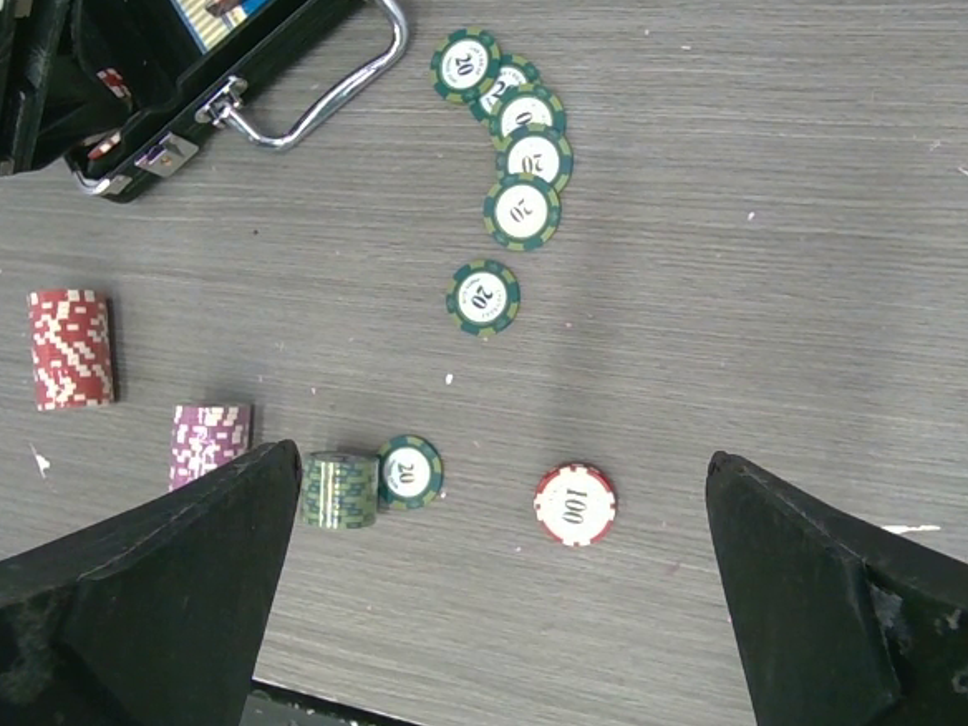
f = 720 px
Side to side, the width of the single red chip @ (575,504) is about 4.0 centimeters.
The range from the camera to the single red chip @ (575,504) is 36.1 centimeters.
